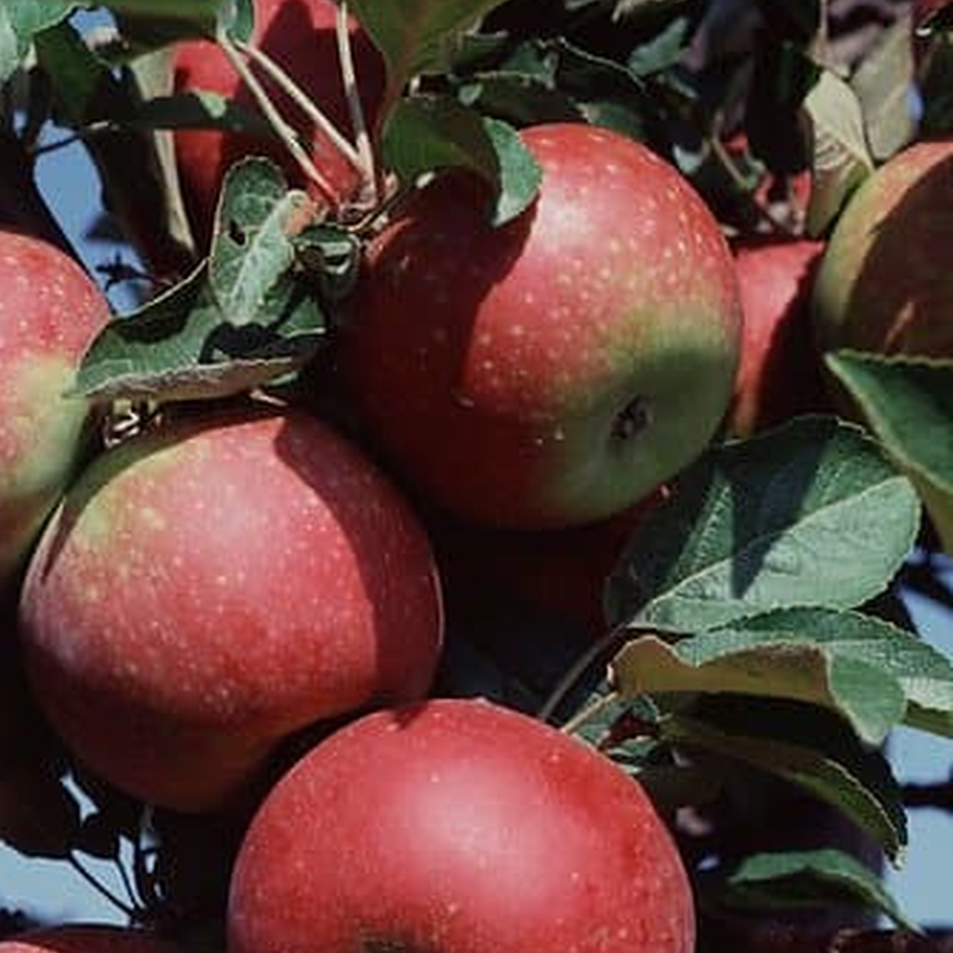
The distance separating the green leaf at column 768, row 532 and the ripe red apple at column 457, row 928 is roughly 4.1 in.
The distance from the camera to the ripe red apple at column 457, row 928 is 24.1 in.
